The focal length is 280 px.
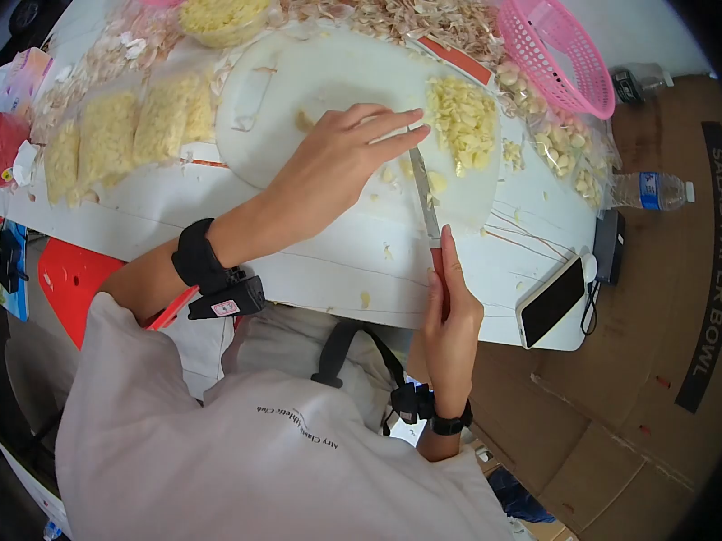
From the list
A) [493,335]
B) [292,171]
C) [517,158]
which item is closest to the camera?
[292,171]

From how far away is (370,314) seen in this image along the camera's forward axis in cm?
28.7

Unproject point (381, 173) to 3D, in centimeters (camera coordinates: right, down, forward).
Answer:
(2.1, -9.5, 25.9)

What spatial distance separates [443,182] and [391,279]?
11.9 centimetres

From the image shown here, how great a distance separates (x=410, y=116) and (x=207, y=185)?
20.1cm

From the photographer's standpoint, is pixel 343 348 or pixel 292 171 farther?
pixel 343 348

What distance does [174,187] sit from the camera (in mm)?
222

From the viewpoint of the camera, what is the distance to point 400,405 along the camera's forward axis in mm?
296

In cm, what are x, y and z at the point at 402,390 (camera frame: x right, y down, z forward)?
(4.9, 13.7, 29.5)

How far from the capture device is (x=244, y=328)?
15.38 inches

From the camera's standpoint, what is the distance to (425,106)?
0.867 feet

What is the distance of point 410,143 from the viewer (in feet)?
0.664

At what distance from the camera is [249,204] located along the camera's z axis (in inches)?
7.60

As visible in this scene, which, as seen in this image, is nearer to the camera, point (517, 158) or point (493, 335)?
point (517, 158)

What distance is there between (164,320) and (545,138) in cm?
49.6

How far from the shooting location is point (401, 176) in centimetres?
26.7

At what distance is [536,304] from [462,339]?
183 millimetres

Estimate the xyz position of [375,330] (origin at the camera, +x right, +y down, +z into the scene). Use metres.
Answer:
(0.023, 0.095, 0.437)

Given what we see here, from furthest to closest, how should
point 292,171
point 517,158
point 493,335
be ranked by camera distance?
point 493,335
point 517,158
point 292,171

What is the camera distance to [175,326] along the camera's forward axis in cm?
92.5

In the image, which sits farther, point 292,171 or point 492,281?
point 492,281

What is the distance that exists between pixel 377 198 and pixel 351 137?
8.6 centimetres

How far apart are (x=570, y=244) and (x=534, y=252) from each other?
0.336 feet
